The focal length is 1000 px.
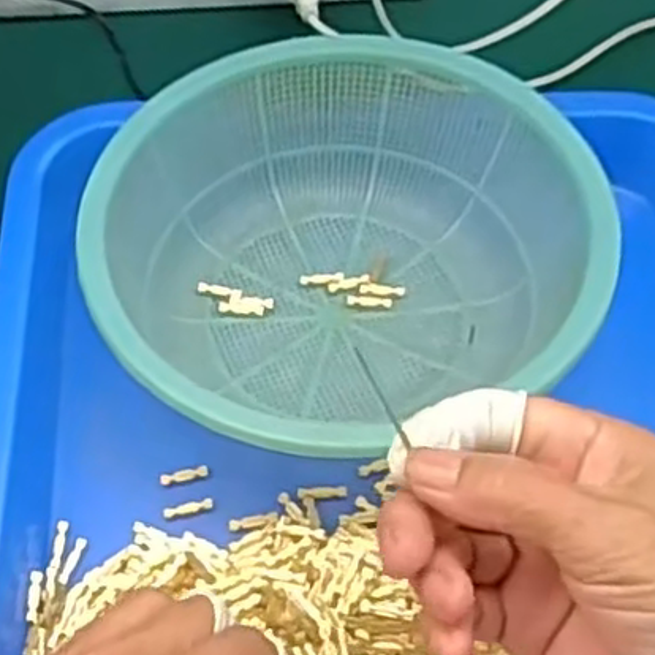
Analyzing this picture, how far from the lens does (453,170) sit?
0.440m

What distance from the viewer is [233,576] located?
342mm

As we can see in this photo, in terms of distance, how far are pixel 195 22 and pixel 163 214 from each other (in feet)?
0.504

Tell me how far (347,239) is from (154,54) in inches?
6.37

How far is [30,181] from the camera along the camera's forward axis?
1.363 ft

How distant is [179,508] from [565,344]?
0.482ft

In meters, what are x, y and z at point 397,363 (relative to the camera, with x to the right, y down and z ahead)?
(0.027, 0.015, 0.409)

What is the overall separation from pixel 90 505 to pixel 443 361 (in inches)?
5.92

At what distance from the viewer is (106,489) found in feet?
1.221

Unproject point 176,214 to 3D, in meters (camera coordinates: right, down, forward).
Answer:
(-0.064, -0.047, 0.424)

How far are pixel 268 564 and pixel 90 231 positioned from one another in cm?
13.7

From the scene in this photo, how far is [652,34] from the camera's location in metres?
0.547

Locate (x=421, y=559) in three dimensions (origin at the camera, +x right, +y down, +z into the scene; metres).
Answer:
(0.024, 0.059, 0.255)

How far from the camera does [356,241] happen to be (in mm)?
446

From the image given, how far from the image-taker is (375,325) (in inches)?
16.58

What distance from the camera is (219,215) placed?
44.0 cm

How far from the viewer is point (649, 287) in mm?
457

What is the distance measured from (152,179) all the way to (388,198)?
0.357ft
